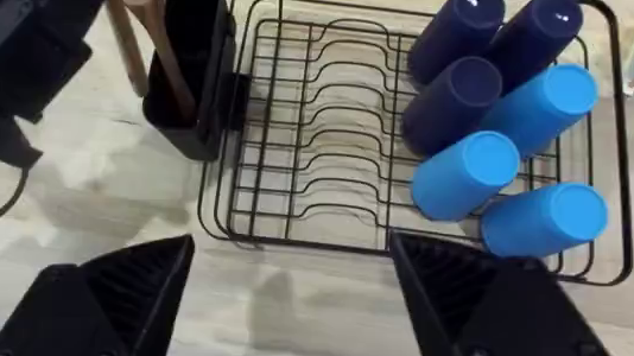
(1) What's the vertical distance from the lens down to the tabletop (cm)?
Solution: 48.7 cm.
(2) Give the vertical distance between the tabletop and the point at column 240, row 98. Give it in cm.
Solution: 3.2 cm.
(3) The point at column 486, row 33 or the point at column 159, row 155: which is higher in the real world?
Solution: The point at column 486, row 33.
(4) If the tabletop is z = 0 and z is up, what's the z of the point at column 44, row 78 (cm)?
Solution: 27.7 cm.
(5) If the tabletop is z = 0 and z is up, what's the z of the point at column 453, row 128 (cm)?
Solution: 8.4 cm.
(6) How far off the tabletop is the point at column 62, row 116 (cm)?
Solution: 0.0 cm.
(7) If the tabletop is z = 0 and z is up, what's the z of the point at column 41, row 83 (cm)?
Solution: 27.6 cm.
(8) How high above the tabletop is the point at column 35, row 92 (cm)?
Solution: 27.4 cm.
